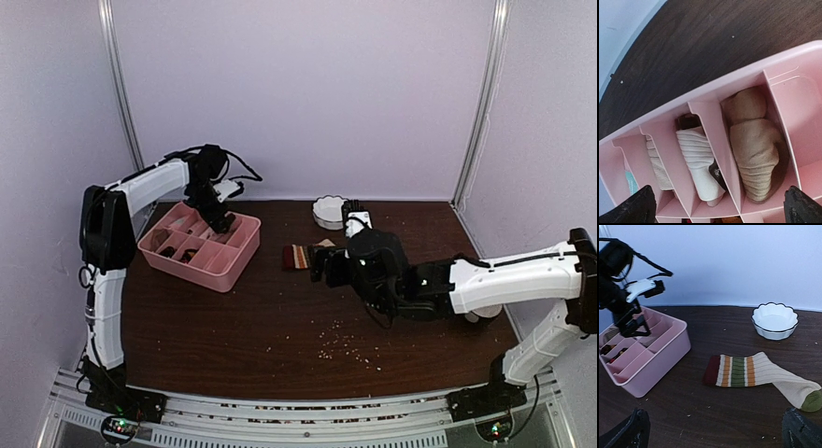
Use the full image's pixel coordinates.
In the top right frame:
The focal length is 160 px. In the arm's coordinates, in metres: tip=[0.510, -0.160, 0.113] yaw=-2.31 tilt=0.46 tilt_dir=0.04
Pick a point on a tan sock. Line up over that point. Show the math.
Tan sock: pixel (753, 153)
Where the gripper would land: (739, 164)
Gap right in the image ~ 0.014 m
Gap up in the image ~ 0.014 m
Image right, in the arm's axes = (cos(yaw), sin(yaw)) = (cos(-2.31), sin(-2.31)) = (-0.674, -0.739)
Image up, in the arm's axes = (-sin(yaw), cos(yaw)) = (0.739, -0.674)
Move = gap right * image right + gap up * image up = 0.014 * (-0.674, -0.739) + 0.014 * (0.739, -0.674) = (0.001, -0.020) m
New position = tip + move = (0.510, -0.160) + (0.001, -0.020) = (0.511, -0.180) m
Length of the move = sqrt(0.001**2 + (-0.020)**2) = 0.02002 m
Lined up already (within 0.02 m)? 0.02002 >= 0.02, so no
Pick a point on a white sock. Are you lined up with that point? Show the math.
White sock: pixel (698, 162)
Where the gripper would land: (739, 164)
Gap right in the image ~ -0.043 m
Gap up in the image ~ -0.002 m
Image right, in the arm's axes = (cos(yaw), sin(yaw)) = (cos(-2.31), sin(-2.31)) = (-0.674, -0.739)
Image up, in the arm's axes = (-sin(yaw), cos(yaw)) = (0.739, -0.674)
Move = gap right * image right + gap up * image up = -0.043 * (-0.674, -0.739) + (-0.002) * (0.739, -0.674) = (0.028, 0.033) m
New position = tip + move = (0.510, -0.160) + (0.028, 0.033) = (0.538, -0.127) m
Length of the move = sqrt(0.028**2 + 0.033**2) = 0.043 m
Lined up (within 0.02 m)? 0.043 >= 0.02, so no
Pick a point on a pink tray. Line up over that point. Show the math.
Pink tray: pixel (807, 60)
Where the gripper would land: (739, 164)
Gap right in the image ~ 0.054 m
Gap up in the image ~ 0.091 m
Image right, in the arm's axes = (cos(yaw), sin(yaw)) = (cos(-2.31), sin(-2.31)) = (-0.674, -0.739)
Image up, in the arm's axes = (-sin(yaw), cos(yaw)) = (0.739, -0.674)
Move = gap right * image right + gap up * image up = 0.054 * (-0.674, -0.739) + 0.091 * (0.739, -0.674) = (0.031, -0.101) m
New position = tip + move = (0.510, -0.160) + (0.031, -0.101) = (0.541, -0.261) m
Length of the move = sqrt(0.031**2 + (-0.101)**2) = 0.106 m
Lined up already (within 0.02 m)? 0.106 >= 0.02, so no
